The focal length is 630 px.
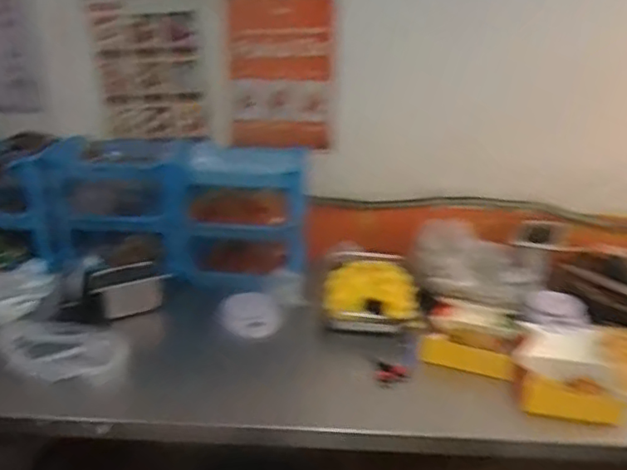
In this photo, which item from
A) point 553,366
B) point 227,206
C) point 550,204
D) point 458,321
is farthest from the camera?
point 550,204

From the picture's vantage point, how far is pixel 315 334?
1431 mm

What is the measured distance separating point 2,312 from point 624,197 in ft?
5.274

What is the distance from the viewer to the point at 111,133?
1572 mm

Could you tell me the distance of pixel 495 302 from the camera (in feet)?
4.783

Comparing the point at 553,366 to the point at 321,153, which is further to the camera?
the point at 321,153

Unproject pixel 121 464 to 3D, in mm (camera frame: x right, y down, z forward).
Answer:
(-493, 589, 1602)

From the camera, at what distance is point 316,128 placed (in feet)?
5.357

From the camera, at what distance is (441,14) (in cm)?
159.8

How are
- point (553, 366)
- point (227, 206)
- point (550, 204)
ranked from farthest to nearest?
1. point (550, 204)
2. point (227, 206)
3. point (553, 366)

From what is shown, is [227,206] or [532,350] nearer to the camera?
[532,350]

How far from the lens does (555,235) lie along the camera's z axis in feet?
5.414

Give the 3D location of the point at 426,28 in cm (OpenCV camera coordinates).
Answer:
(28.7, -52.5, 160.2)

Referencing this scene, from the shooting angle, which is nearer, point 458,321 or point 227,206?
point 458,321

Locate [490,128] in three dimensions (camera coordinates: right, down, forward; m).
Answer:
(0.481, -0.290, 1.716)

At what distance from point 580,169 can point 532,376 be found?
74.0 centimetres

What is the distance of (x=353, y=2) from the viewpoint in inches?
60.15

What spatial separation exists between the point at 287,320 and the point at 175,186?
43.7cm

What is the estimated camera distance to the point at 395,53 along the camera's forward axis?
1.620 m

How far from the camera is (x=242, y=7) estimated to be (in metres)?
1.554

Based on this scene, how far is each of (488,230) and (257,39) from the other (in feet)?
2.503

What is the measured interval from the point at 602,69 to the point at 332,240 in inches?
32.48

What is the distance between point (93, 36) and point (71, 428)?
919 mm
